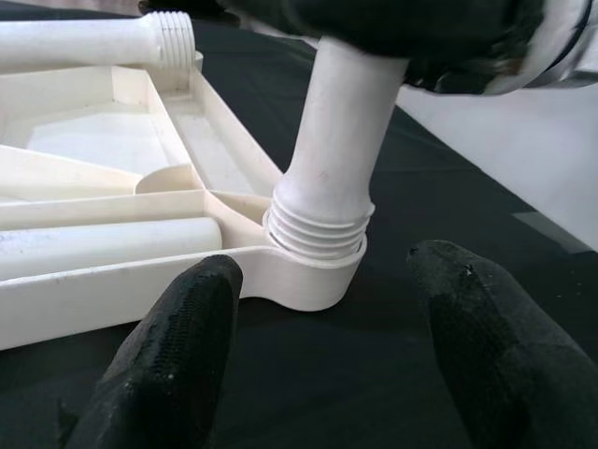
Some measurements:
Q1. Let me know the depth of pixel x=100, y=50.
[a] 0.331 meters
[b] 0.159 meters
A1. [a] 0.331 meters

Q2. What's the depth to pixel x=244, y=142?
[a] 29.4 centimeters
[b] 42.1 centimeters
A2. [a] 29.4 centimeters

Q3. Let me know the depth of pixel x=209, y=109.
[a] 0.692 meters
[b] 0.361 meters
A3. [b] 0.361 meters

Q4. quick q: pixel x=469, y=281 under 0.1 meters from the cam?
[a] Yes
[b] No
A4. [a] Yes

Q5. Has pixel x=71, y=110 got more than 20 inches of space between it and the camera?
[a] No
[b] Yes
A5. [a] No

